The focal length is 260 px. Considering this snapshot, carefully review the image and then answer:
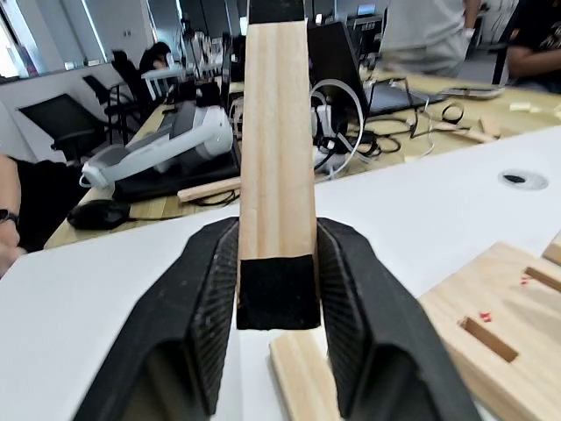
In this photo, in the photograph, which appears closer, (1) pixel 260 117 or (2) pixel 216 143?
(1) pixel 260 117

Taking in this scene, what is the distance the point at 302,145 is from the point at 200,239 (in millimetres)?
57

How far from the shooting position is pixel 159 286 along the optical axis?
0.061m

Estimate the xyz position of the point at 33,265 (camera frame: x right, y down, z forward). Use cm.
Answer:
(-35.1, 6.6, 37.7)

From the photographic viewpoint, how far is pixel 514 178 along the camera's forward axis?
1.237 ft

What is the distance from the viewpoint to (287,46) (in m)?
0.124

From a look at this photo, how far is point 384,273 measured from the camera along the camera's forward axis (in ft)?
0.212

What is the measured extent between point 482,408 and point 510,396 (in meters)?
0.026

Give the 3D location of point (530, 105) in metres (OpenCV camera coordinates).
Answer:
(0.593, -0.268, 0.619)

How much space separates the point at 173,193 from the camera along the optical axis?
496mm

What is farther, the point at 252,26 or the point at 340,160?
the point at 340,160

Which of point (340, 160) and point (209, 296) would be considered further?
point (340, 160)

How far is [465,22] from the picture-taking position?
108.1cm

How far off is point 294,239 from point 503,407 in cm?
19.4

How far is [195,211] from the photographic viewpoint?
44.1 centimetres

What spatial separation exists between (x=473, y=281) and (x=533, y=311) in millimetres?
41

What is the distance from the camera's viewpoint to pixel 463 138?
1.740ft

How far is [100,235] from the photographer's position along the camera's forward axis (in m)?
0.417

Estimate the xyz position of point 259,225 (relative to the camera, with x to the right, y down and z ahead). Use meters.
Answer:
(-0.007, 0.002, 0.098)

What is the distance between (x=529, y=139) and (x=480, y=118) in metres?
0.138

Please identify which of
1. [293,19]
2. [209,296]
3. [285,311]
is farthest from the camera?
[293,19]

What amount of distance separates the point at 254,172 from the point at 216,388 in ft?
0.240

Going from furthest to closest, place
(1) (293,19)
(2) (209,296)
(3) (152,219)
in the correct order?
(3) (152,219), (1) (293,19), (2) (209,296)
